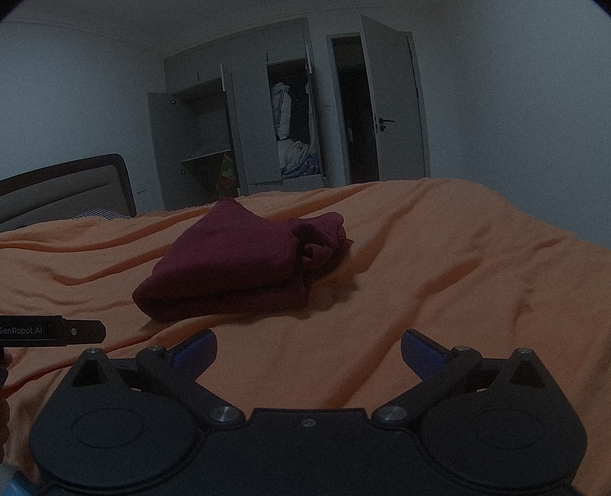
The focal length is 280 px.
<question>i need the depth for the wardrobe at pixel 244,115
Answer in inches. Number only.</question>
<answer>105.8</answer>
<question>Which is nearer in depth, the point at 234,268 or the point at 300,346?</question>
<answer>point at 300,346</answer>
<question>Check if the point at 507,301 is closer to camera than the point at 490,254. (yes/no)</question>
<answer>yes</answer>
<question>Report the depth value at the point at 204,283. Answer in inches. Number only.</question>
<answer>10.8</answer>
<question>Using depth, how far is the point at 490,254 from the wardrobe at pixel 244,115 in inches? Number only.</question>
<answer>117.7</answer>
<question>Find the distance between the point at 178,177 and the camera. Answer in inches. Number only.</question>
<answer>118.5</answer>
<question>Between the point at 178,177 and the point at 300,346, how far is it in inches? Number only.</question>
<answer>132.8</answer>
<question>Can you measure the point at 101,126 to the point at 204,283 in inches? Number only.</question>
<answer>103.2</answer>
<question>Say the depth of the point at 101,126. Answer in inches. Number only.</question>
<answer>70.1</answer>
